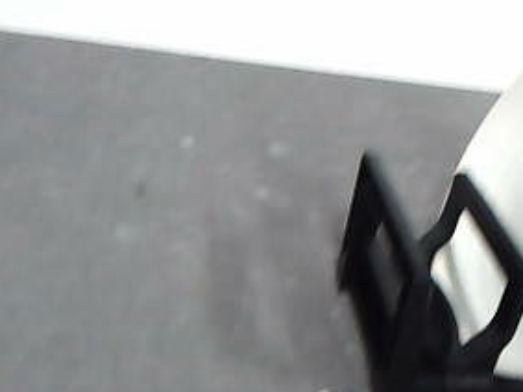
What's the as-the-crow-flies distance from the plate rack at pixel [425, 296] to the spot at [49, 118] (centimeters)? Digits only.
35
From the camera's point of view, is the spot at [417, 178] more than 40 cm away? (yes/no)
yes
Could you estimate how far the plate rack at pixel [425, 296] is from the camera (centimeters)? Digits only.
34
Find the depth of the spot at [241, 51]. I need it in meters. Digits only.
0.78
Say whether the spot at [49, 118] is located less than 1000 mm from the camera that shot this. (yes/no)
yes
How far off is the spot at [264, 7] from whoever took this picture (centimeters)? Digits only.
76
